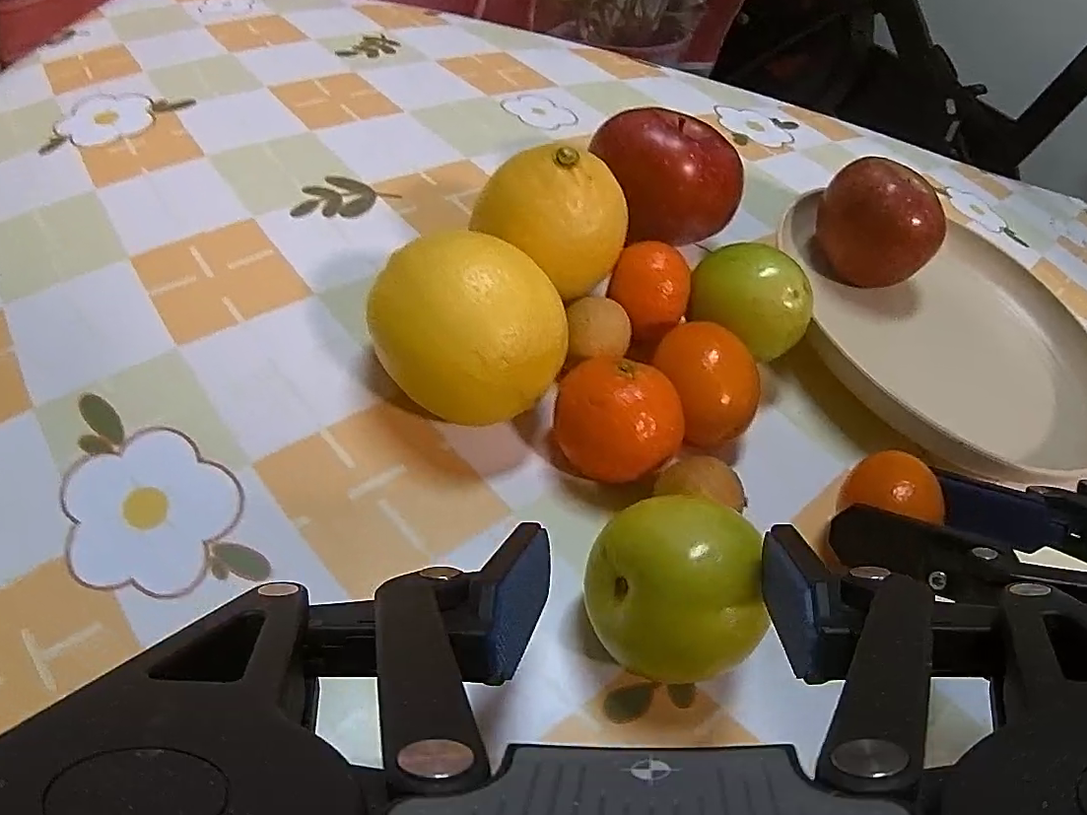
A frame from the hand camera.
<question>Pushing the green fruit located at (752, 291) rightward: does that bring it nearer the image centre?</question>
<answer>No.</answer>
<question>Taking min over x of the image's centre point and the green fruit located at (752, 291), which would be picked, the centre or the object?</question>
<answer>The centre.</answer>
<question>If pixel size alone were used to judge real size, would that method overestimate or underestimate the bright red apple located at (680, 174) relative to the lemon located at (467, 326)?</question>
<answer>Underestimate.</answer>
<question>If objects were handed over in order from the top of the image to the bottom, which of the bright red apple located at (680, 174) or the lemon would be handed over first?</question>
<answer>The bright red apple.</answer>
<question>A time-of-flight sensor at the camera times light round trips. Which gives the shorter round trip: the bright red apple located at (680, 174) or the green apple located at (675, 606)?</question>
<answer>The green apple.</answer>
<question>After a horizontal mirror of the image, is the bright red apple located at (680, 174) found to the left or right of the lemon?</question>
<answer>Left.</answer>
